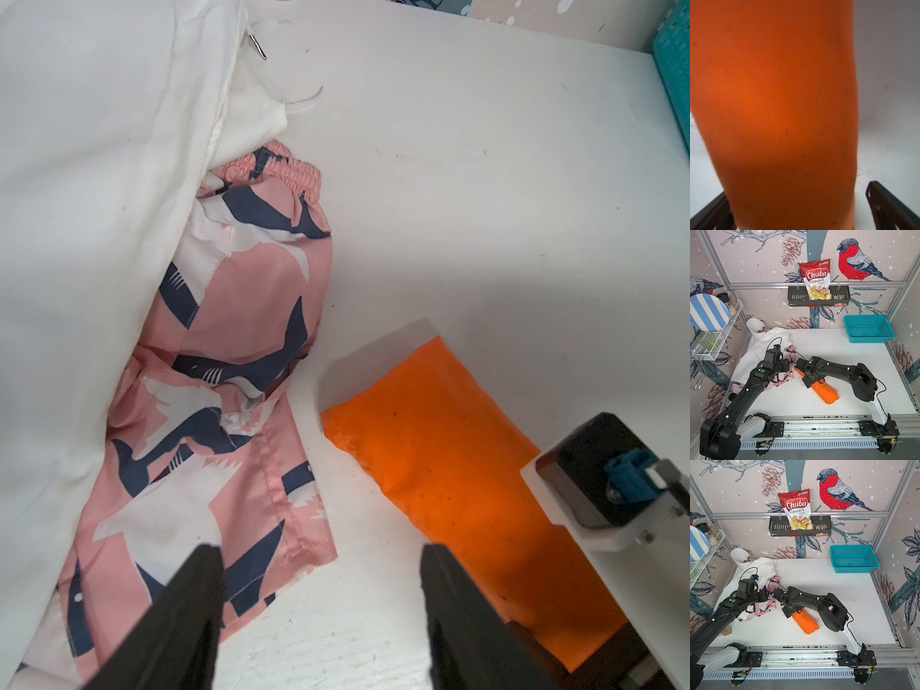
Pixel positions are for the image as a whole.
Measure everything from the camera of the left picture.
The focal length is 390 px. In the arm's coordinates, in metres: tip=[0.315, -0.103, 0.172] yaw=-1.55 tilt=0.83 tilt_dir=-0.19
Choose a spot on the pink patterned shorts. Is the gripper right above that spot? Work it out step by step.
Pink patterned shorts: at (234, 361)
Where the gripper would land: (271, 519)
Offset right in the image: about -0.027 m
Offset up in the image: about 0.085 m
Image right, in the arm's axes = (cos(yaw), sin(yaw)) = (cos(-1.55), sin(-1.55)) = (0.021, -1.000)
Image up, in the arm's axes = (-sin(yaw), cos(yaw)) = (1.000, 0.021)
Move = offset right * image right + offset up * image up = -0.027 * (0.021, -1.000) + 0.085 * (1.000, 0.021) = (0.084, 0.029) m
Goal = tip + move = (0.315, -0.103) + (0.084, 0.029) = (0.399, -0.074) m
Distance to move = sqrt(0.084^2 + 0.029^2) = 0.089 m
Lined up (within 0.02 m)? 0.089 >= 0.02, so no
